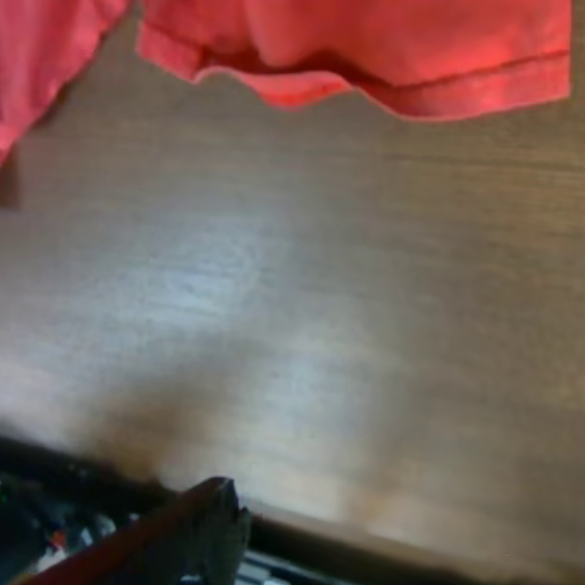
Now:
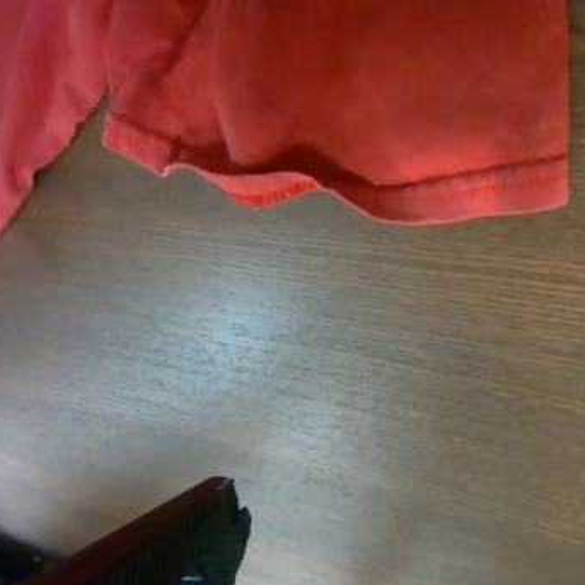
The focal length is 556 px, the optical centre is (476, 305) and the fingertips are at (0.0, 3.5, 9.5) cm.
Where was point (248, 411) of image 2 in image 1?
[275, 309]
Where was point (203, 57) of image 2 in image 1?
out of view
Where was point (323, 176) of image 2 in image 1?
[350, 76]
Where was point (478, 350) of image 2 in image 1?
[488, 237]
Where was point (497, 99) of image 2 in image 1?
[507, 2]
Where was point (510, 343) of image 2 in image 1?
[517, 229]
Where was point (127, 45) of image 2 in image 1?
out of view
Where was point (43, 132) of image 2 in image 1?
[69, 45]
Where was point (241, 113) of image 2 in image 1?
[273, 14]
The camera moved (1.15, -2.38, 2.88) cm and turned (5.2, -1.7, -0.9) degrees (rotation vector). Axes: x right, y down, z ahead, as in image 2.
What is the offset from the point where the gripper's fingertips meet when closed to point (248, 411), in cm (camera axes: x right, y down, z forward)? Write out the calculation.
Same point in image 1: (275, 309)
Lens distortion: small
Without the rotation = (275, 309) rotated by (-5.2, 1.7, 0.9) degrees = (292, 356)
Disparity in y = 356 - 411 = -55 px
Pixels from centre = 356 - 305 = 51 px
Depth = (focal length · move down - pixels from centre · move ahead) / disparity = (556 · (-2.38) - 51 · 2.88) / (-55) = (-1323.28 - 146.88) / (-55) = -1470.16 / (-55) = 26.7 cm
Right of the camera = (x - centre x) · depth / focal length = (248 - 476) · 26.7 / 556 = -10.9 cm
Down from the camera = (y - centre y) · depth / focal length = (411 - 305) · 26.7 / 556 = 5.1 cm
From the fingertips = (right, down, depth) - fingertips = (-10.9, 5.1, 26.7) - (0.0, 3.5, 9.5) = (-10.9, 1.6, 17.2) cm
Between the fingers? no
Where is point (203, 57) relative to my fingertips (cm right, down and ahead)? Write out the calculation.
Same point in image 1: out of view, so can't triangulate
Estimated depth ≈ 20.3 cm
Right of the camera ≈ -10.1 cm
Down from the camera ≈ -9.2 cm
From the fingertips = (right, down, depth) - fingertips = (-10.1, -9.2, 20.3) - (0.0, 3.5, 9.5) = (-10.1, -12.7, 10.8) cm
Between the fingers? no
